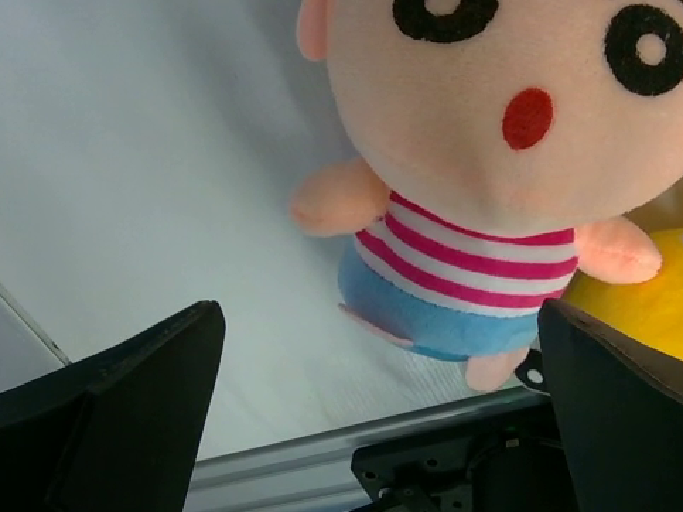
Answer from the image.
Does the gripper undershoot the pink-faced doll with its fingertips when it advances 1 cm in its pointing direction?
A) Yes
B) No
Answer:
A
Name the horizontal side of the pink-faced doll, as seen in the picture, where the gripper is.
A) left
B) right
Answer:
A
